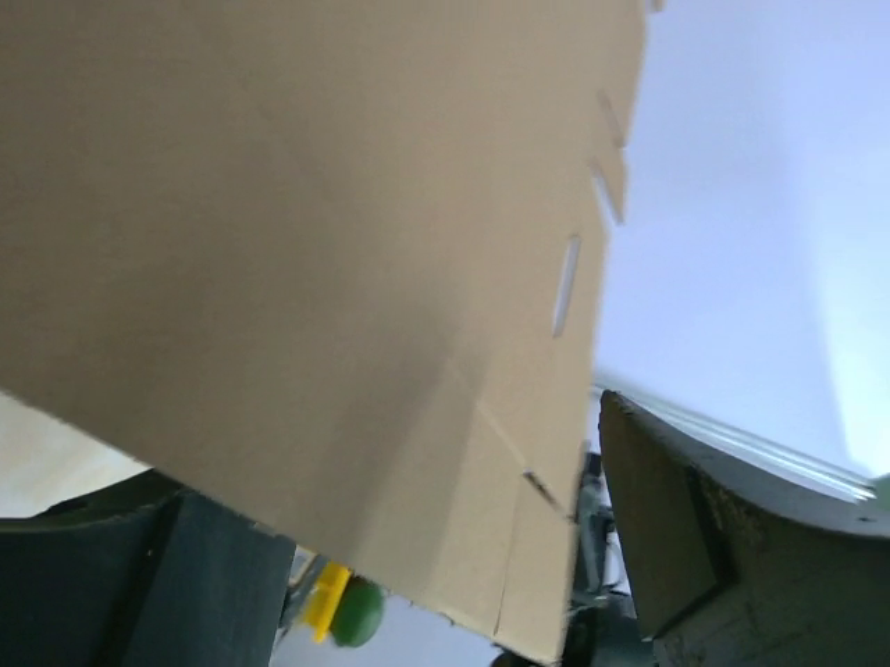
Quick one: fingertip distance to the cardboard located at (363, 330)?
approximately 4 cm
